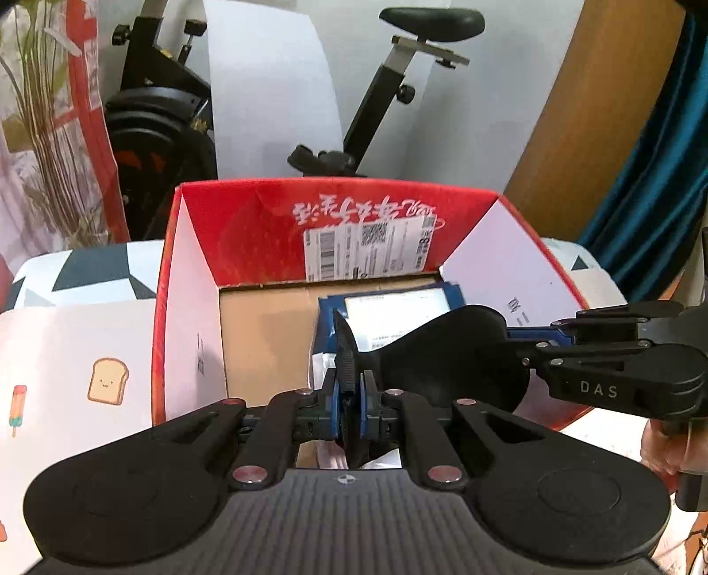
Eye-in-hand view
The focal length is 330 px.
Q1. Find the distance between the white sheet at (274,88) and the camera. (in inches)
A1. 24.6 inches.

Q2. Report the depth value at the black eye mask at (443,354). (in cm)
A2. 21.3 centimetres.

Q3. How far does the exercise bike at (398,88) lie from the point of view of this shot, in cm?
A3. 68.2 centimetres.

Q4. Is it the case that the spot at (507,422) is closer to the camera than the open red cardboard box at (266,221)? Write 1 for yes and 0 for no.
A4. 1

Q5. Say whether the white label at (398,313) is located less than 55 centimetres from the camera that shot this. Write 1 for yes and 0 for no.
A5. 1

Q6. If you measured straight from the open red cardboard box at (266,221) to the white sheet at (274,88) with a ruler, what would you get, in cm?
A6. 55.5 centimetres.

